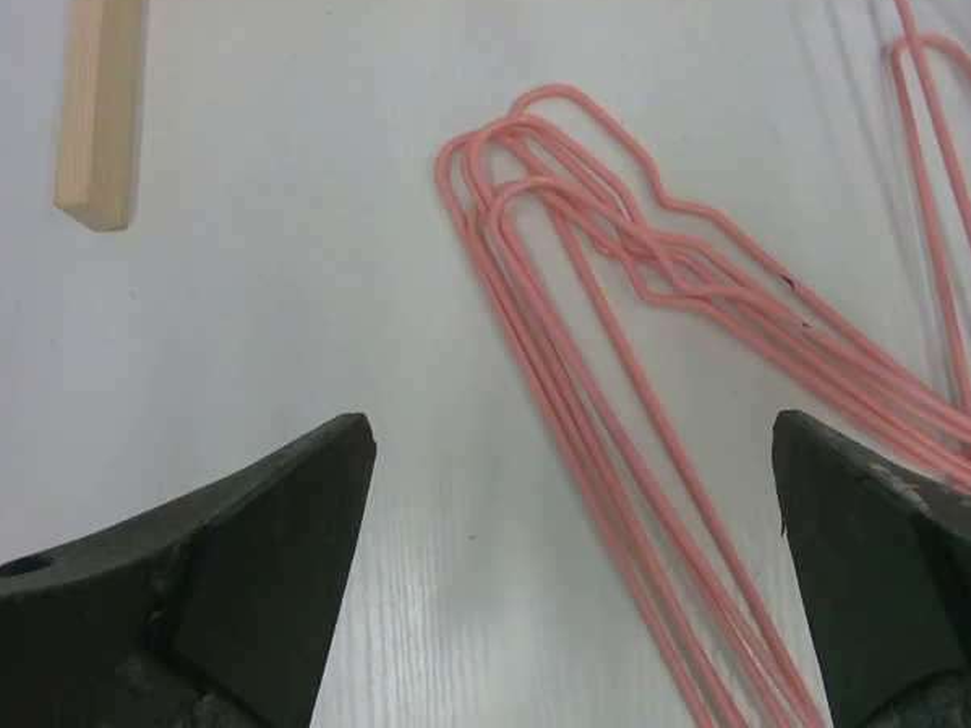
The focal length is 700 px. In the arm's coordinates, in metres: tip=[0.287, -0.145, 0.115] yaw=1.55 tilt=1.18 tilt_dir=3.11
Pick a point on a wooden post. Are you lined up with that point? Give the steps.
Wooden post: pixel (98, 80)
Where the gripper would land, going straight down: (560, 480)
Gap right in the image ≈ -0.175 m
Gap up in the image ≈ 0.143 m
Image right, in the arm's axes = (cos(yaw), sin(yaw)) = (cos(1.55), sin(1.55)) = (0.021, 1.000)
Image up, in the arm's axes = (-sin(yaw), cos(yaw)) = (-1.000, 0.021)
Move = gap right * image right + gap up * image up = -0.175 * (0.021, 1.000) + 0.143 * (-1.000, 0.021) = (-0.147, -0.172) m
Goal = tip + move = (0.287, -0.145) + (-0.147, -0.172) = (0.140, -0.317) m
Length of the move = sqrt((-0.147)^2 + (-0.172)^2) = 0.226 m
Lined up (within 0.02 m)? 0.226 >= 0.02, so no
